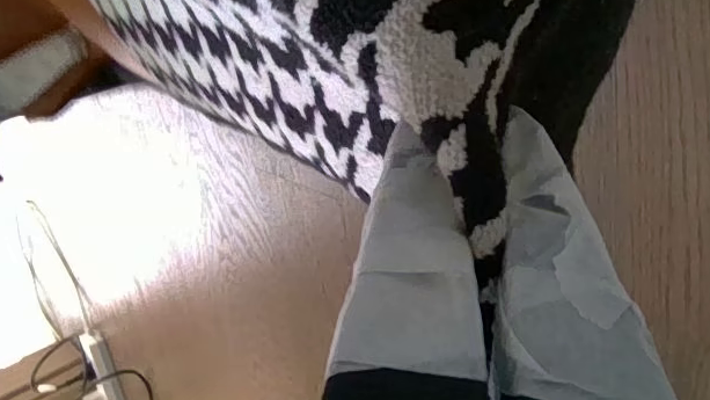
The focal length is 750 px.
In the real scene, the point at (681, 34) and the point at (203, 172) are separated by 58.2 centimeters, point to point.
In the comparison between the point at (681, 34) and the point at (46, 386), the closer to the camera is the point at (681, 34).
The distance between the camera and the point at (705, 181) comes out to 36.5 centimeters.
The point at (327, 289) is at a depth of 71.2 centimeters.
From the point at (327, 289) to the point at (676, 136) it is 40.9 centimeters.
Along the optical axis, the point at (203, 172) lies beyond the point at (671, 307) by 41.7 centimeters.
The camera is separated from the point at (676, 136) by 36.7 centimeters.
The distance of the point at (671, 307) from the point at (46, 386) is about 149.1 centimeters.
